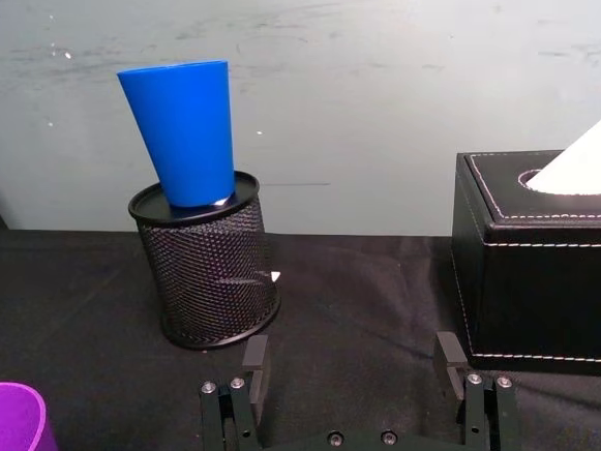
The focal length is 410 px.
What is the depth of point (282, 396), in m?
0.231
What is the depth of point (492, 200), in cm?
23.2
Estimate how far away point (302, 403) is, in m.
0.225
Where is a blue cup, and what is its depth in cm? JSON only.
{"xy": [181, 134], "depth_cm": 22.7}
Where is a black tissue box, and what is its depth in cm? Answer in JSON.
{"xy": [554, 253], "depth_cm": 20.0}
